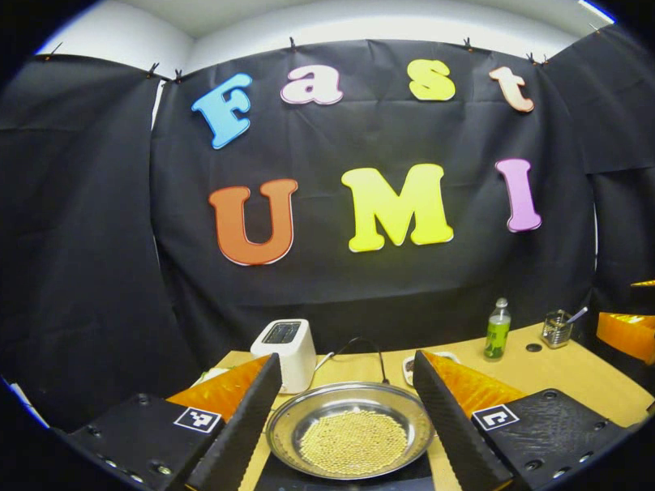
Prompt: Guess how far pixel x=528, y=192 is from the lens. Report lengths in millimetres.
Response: 738 millimeters

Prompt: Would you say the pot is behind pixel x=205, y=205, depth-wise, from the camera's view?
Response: Nope

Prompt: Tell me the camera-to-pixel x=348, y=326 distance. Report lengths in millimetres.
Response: 829 millimeters

